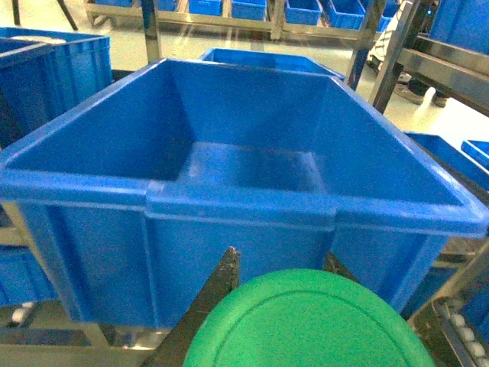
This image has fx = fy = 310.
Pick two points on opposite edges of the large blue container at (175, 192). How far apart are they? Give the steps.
Physical size ~ 32.7 cm
Edges: (18, 204), (444, 173)
Size in the image = sqrt((444 - 18)**2 + (204 - 173)**2) = 427 px
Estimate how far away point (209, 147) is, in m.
0.655
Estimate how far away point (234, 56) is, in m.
0.967
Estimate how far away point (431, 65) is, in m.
0.775
